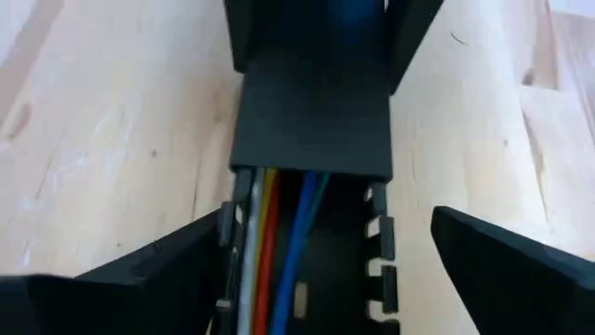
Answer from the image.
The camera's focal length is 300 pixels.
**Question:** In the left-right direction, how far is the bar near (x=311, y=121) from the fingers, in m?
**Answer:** About 0.006 metres to the left.

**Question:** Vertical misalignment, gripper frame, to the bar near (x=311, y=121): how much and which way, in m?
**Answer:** Just 0.036 metres up.

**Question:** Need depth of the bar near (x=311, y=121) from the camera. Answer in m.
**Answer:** 0.100 metres, roughly.

